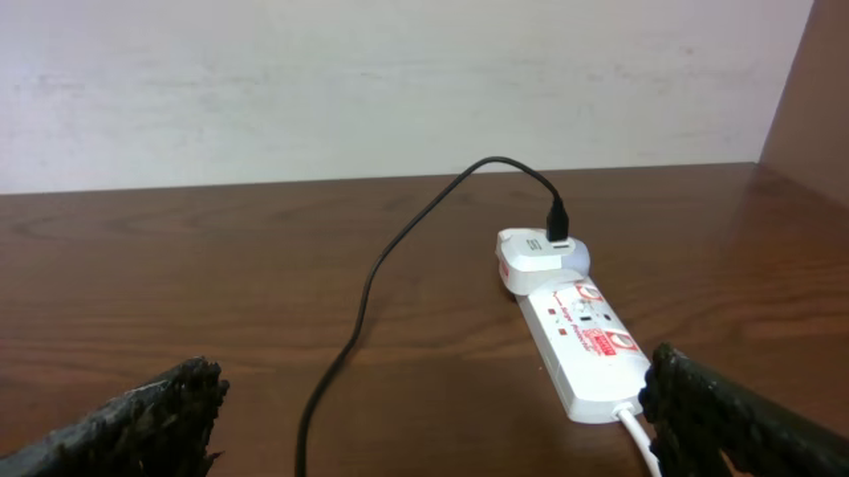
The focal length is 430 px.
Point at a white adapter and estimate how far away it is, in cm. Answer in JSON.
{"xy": [597, 363], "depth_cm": 27.5}
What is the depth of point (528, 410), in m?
0.277
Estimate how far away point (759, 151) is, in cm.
64.4
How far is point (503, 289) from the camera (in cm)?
38.8
